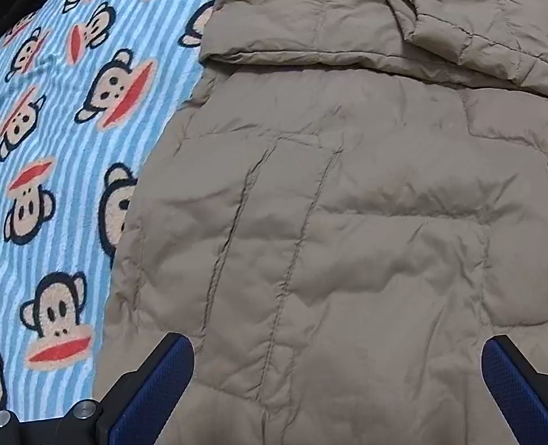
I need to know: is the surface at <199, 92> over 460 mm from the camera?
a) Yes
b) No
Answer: b) No
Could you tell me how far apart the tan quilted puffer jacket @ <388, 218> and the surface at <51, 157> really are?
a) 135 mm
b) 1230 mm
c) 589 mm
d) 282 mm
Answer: d) 282 mm
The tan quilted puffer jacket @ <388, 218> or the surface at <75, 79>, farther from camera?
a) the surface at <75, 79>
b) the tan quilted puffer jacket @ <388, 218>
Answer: a) the surface at <75, 79>
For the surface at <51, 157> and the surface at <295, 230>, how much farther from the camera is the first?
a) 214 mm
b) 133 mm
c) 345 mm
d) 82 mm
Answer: d) 82 mm
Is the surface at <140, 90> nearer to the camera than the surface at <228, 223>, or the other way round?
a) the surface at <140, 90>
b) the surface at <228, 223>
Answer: b) the surface at <228, 223>
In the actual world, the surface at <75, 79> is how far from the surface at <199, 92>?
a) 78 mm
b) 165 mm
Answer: b) 165 mm
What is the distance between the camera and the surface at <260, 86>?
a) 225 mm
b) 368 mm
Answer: a) 225 mm
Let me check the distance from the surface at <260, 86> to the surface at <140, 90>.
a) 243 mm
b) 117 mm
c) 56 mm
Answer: b) 117 mm
